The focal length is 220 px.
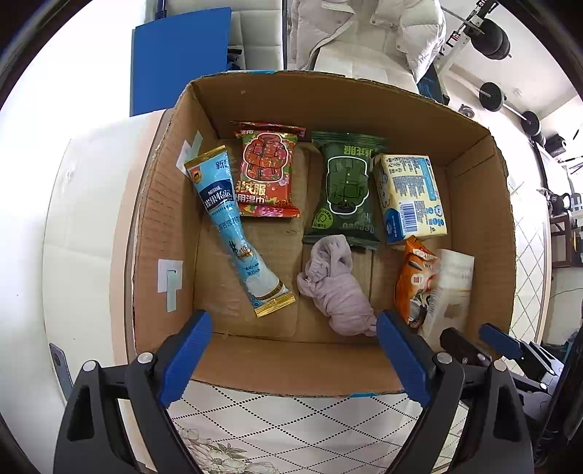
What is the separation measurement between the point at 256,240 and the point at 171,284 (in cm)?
10.0

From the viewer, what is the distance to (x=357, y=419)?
225mm

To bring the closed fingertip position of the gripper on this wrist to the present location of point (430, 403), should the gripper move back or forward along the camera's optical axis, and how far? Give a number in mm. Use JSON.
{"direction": "back", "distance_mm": 81}

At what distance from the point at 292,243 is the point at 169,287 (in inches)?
5.19

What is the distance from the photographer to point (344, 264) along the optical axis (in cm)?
20.5

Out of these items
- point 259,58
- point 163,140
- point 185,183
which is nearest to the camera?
point 163,140

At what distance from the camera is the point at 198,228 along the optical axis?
0.23 meters

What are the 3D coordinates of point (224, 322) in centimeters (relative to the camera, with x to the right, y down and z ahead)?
(-7.6, 8.3, 22.5)

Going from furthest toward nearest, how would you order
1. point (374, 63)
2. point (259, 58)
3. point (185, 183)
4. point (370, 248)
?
point (374, 63), point (259, 58), point (370, 248), point (185, 183)

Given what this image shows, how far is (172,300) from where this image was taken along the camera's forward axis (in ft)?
0.60

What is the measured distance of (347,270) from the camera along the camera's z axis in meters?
0.20

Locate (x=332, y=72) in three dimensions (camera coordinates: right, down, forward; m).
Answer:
(0.133, -0.607, 0.590)

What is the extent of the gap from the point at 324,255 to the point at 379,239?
3.13 inches

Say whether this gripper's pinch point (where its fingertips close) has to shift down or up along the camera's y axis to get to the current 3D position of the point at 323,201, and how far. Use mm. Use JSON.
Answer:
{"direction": "up", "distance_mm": 80}

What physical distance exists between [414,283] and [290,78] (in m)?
0.22

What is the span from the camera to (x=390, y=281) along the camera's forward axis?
0.771 ft

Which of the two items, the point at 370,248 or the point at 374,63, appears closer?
the point at 370,248

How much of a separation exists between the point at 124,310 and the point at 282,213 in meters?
0.25

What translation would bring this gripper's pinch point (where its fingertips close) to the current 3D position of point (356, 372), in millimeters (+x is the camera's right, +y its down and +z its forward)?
(50, 65, 22)

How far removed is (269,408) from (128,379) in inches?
9.20

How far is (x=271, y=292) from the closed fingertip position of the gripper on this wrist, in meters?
0.09

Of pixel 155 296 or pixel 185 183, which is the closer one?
pixel 155 296

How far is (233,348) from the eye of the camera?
0.19m

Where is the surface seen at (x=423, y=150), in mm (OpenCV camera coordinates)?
(159, -119, 222)

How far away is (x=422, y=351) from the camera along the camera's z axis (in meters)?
0.07

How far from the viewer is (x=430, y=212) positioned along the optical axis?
195 mm
